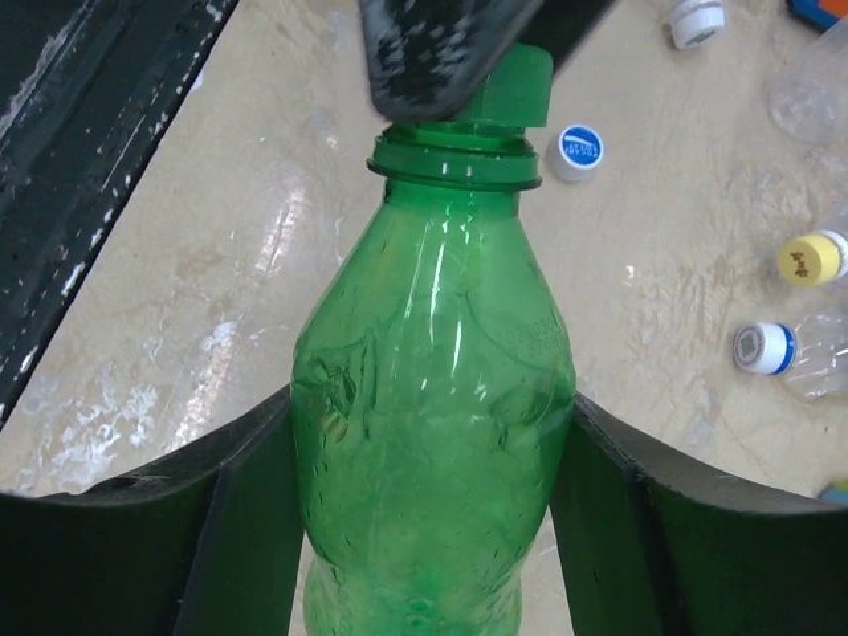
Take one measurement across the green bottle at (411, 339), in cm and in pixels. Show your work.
Real span ≈ 5.5 cm
Edges: (297, 339), (567, 339)
Span in the image = 567 - 297 = 270 px
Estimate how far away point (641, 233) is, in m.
0.322
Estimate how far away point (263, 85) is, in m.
0.293
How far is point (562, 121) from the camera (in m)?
0.326
